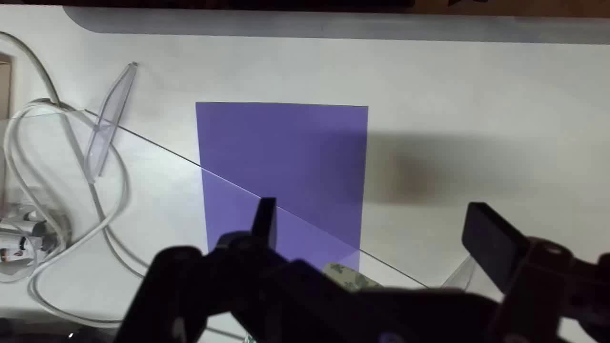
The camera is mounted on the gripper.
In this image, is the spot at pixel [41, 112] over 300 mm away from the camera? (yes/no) Yes.
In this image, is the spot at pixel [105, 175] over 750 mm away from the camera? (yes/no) No.
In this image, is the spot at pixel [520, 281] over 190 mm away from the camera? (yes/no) No.
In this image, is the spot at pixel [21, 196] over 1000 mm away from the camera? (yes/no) No.
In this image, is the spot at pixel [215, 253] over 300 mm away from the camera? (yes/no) No.
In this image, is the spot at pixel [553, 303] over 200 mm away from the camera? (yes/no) No.
